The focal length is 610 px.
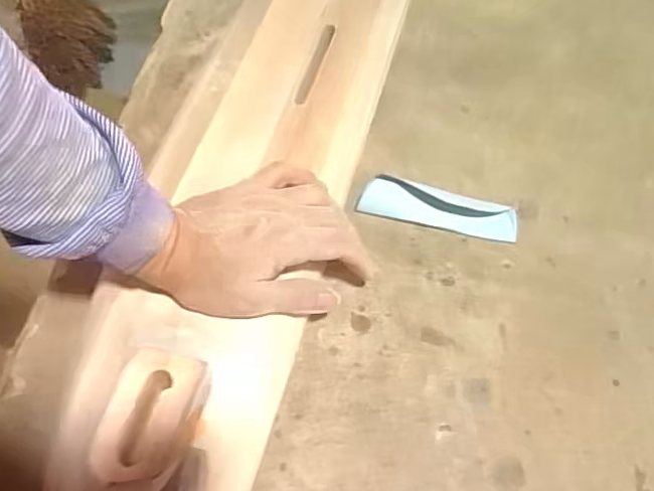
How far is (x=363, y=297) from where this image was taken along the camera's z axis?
426 mm

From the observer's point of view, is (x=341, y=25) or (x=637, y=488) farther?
(x=341, y=25)

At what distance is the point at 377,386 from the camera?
0.393 metres

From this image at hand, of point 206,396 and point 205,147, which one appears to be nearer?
point 206,396

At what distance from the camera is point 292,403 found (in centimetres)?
38.6

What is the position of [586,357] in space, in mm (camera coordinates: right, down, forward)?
(170, 74, 400)

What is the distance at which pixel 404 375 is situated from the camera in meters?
0.396

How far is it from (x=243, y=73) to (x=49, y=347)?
9.81 inches

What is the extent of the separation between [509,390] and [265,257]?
17.8 centimetres

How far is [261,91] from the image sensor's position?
18.77 inches

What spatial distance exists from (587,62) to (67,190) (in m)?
0.454

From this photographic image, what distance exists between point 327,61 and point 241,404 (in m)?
0.284

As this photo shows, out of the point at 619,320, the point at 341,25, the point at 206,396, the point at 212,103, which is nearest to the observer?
the point at 206,396

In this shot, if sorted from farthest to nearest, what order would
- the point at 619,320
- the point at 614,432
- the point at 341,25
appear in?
the point at 341,25 → the point at 619,320 → the point at 614,432

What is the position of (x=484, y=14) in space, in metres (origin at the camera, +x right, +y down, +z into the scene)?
(0.153, -0.224, 0.590)

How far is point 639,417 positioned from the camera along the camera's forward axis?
15.03 inches

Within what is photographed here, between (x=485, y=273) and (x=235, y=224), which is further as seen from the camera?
(x=485, y=273)

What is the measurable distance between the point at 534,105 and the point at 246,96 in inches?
9.55

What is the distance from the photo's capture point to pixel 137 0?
70.62 inches

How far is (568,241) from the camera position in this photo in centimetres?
44.9

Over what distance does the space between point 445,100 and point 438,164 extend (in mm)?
74

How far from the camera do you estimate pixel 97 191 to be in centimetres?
30.6

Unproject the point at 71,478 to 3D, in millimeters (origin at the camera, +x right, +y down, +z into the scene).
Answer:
(-138, 126, 329)
